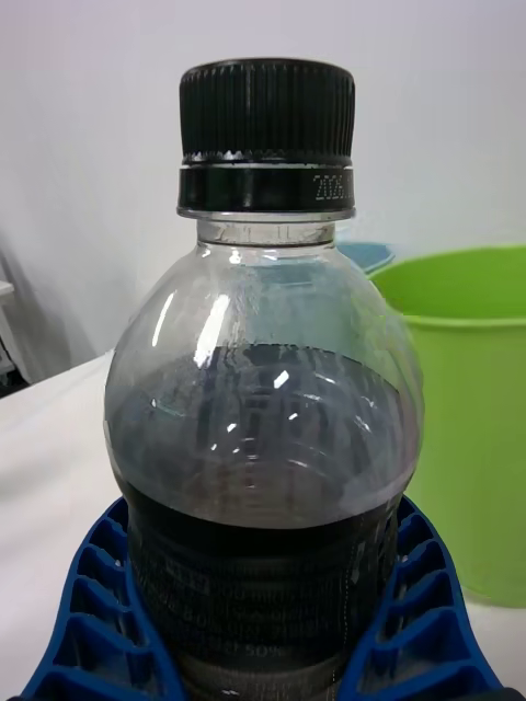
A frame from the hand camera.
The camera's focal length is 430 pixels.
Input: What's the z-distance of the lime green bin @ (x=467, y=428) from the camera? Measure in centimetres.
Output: 24.4 centimetres.
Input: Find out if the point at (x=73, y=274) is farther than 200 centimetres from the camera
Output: No.
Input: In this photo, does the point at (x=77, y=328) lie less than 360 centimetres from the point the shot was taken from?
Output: Yes.
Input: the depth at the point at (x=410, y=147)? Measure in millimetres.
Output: 410 millimetres.
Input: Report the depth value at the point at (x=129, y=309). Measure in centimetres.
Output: 108.9 centimetres.
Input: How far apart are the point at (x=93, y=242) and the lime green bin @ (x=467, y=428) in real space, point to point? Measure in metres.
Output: 1.041 metres.
